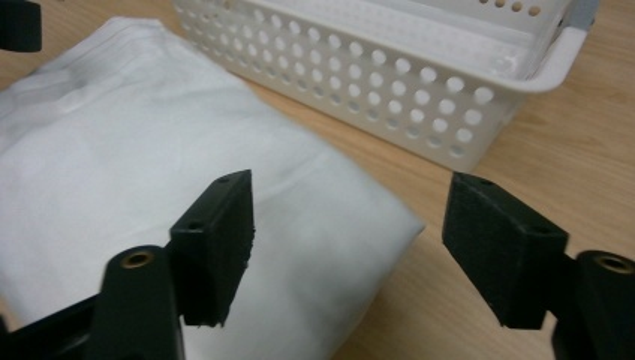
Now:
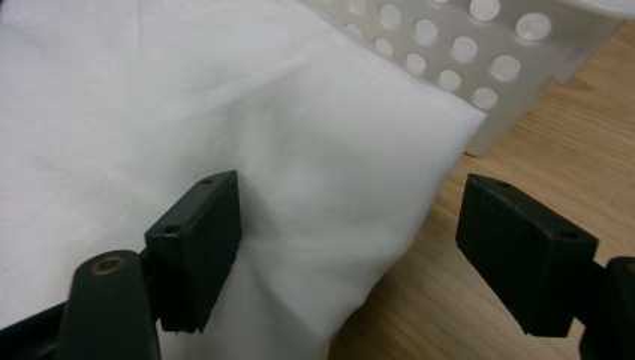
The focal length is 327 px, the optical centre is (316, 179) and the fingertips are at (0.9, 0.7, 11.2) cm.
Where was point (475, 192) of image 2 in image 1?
[458, 189]
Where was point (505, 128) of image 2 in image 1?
[481, 152]
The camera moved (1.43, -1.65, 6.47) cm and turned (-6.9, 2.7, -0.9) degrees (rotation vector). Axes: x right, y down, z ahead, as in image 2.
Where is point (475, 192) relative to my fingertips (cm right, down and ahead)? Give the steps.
Same point in image 1: (458, 189)
Lens distortion: small
Without the rotation = (458, 189) rotated by (6.9, -2.7, 0.9) degrees = (441, 152)
Shift in y = 152 − 192 = -40 px
Pixels from centre = 152 − 179 = -27 px
Depth = (focal length × move down − pixels from centre × move ahead) / shift = (327 × (-1.65) − (-27) × 6.47) / (-40) = (-539.55 − (-174.69)) / (-40) = -364.86 / (-40) = 9.1 cm
Right of the camera = (x − centre x) × depth / focal length = (475 − 316) × 9.1 / 327 = 4.4 cm
Down from the camera = (y − centre y) × depth / focal length = (192 − 179) × 9.1 / 327 = 0.4 cm
From the fingertips = (right, down, depth) − fingertips = (4.4, 0.4, 9.1) − (0.9, 0.7, 11.2) = (3.5, -0.3, -2.1) cm
Between the fingers? maybe
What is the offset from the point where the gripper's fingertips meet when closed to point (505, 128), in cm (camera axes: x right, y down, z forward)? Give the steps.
Same point in image 1: (481, 152)
Lens distortion: small
Without the rotation = (481, 152) rotated by (6.9, -2.7, 0.9) degrees = (465, 115)
Shift in x = 465 − 505 = -40 px
Pixels from centre = 465 − 316 = 149 px
Depth = (focal length × move right − pixels from centre × move ahead) / shift = (327 × 1.43 − 149 × 6.47) / (-40) = (467.61 − 964.03) / (-40) = -496.42 / (-40) = 12.4 cm
Right of the camera = (x − centre x) × depth / focal length = (505 − 316) × 12.4 / 327 = 7.2 cm
Down from the camera = (y − centre y) × depth / focal length = (128 − 179) × 12.4 / 327 = -1.9 cm
From the fingertips = (right, down, depth) − fingertips = (7.2, -1.9, 12.4) − (0.9, 0.7, 11.2) = (6.3, -2.6, 1.2) cm
Between the fingers? no
